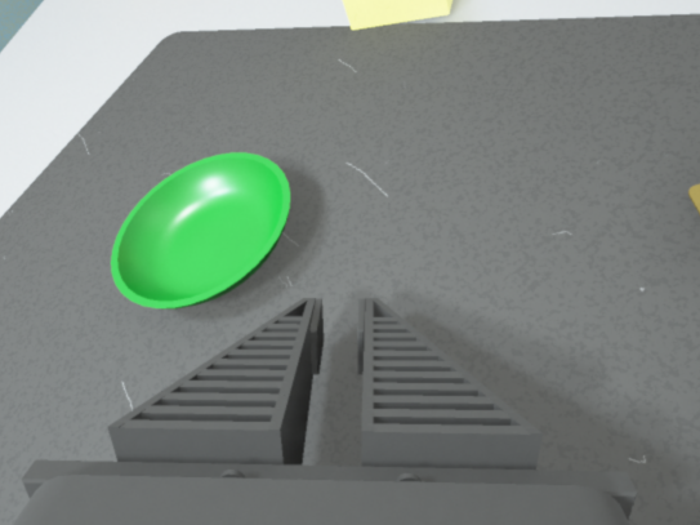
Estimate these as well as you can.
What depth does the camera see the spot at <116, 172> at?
It's about 294 mm away.

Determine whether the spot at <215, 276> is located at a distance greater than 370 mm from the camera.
no

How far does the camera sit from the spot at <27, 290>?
Its depth is about 257 mm.

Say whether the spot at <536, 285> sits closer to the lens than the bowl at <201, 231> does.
yes

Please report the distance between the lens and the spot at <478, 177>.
Estimated at 212 mm.

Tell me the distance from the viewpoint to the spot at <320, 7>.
I'd estimate 336 mm.

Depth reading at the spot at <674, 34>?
The spot at <674, 34> sits about 225 mm away.

